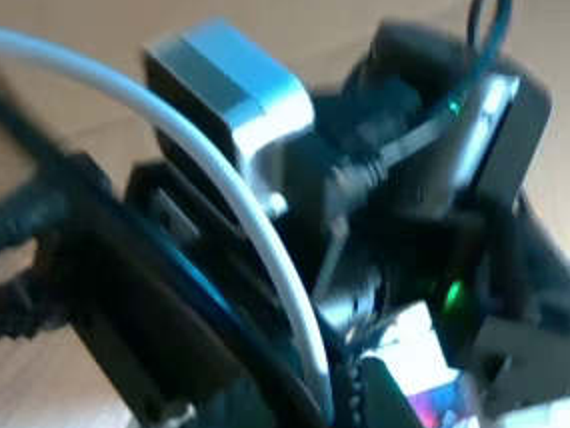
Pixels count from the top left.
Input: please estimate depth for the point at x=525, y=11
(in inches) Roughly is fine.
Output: Close to 32 inches.
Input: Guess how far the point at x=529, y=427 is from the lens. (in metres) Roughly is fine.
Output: Estimated at 0.28 metres.
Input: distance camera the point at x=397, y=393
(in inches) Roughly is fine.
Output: Around 3 inches.
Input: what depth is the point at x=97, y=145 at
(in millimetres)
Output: 907 millimetres from the camera.
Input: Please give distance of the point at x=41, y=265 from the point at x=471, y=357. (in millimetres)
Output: Close to 156 millimetres.
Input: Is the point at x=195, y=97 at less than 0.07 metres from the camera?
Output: no
